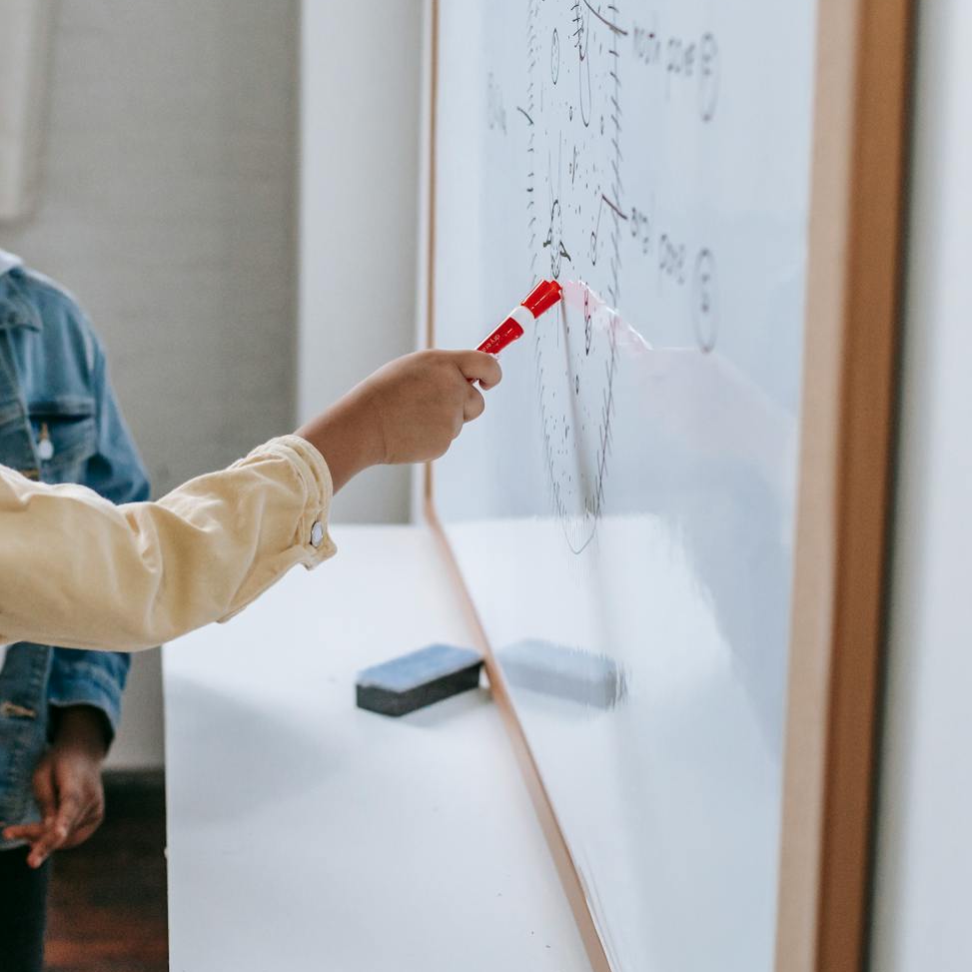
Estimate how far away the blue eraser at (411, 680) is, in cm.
146.3
